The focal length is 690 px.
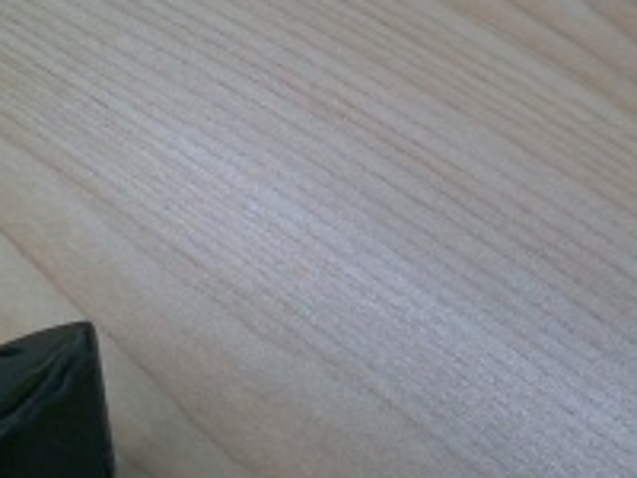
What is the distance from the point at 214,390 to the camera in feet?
0.341

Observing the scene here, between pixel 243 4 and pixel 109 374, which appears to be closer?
pixel 109 374

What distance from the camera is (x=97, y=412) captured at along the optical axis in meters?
0.082

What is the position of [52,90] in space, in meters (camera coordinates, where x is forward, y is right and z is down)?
(0.137, -0.049, -0.027)

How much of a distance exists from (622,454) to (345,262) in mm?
51

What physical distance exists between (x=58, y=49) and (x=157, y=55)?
0.020 meters

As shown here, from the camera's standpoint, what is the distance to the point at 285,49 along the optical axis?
13.8 centimetres

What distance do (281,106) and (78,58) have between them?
0.137 feet

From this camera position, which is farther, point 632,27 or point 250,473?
point 632,27

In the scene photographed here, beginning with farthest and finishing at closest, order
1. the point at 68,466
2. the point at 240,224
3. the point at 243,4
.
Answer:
1. the point at 243,4
2. the point at 240,224
3. the point at 68,466

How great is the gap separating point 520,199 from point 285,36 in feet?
0.187

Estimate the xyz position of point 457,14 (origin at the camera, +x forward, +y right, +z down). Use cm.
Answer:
(14.0, 2.8, -4.5)

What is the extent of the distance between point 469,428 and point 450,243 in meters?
0.031

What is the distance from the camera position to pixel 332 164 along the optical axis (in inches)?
4.85

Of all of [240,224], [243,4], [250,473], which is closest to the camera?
[250,473]

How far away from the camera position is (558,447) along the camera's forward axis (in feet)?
0.313

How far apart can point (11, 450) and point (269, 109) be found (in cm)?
8.1

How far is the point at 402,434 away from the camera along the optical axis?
0.323 ft

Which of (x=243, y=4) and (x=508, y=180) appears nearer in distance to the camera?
(x=508, y=180)

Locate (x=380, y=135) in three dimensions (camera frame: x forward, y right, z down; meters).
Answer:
(0.126, 0.011, -0.018)

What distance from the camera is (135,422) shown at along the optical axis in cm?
10.3

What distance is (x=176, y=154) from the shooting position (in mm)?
127

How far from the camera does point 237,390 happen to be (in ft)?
0.340
